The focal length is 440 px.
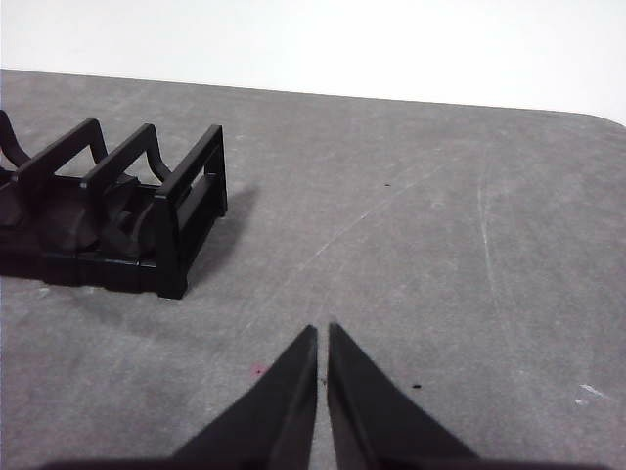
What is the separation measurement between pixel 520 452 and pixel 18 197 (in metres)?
0.32

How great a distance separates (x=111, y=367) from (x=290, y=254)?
0.15m

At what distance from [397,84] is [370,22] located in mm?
99

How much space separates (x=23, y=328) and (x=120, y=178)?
14.7 cm

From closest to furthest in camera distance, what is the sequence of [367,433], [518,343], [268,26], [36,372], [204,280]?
[367,433], [36,372], [518,343], [204,280], [268,26]

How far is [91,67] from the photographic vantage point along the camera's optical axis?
688 mm

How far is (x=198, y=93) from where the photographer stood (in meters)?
0.66

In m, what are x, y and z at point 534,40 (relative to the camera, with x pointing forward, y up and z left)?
(0.639, 0.278, -0.308)

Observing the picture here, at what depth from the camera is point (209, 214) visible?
357 millimetres

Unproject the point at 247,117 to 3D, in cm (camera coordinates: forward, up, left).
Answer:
(58.8, 15.4, 9.7)

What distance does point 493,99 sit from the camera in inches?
27.04

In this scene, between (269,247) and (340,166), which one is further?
(340,166)

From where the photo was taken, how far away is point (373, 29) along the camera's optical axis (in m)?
0.64

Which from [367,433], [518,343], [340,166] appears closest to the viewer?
[367,433]

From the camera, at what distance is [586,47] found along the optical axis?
640 millimetres

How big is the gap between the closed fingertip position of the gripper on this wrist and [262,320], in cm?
16.8

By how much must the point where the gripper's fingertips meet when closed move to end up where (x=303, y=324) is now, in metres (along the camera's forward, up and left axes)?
(0.161, -0.029, 0.012)

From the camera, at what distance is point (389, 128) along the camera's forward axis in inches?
23.30

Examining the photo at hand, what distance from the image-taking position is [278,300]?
0.988 ft

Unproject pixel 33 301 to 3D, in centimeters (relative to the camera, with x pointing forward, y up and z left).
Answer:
(28.3, -4.3, 18.4)

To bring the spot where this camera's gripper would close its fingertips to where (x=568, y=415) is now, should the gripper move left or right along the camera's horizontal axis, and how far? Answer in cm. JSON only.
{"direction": "right", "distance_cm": 13.4}

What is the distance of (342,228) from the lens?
1.251 feet

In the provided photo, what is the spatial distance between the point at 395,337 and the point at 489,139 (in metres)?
0.40

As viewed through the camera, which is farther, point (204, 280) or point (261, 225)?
point (261, 225)

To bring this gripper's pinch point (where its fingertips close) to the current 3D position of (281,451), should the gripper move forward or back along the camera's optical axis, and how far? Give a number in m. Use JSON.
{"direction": "back", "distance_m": 0.051}

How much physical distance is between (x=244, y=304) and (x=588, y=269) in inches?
10.77

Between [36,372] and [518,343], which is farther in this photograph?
[518,343]
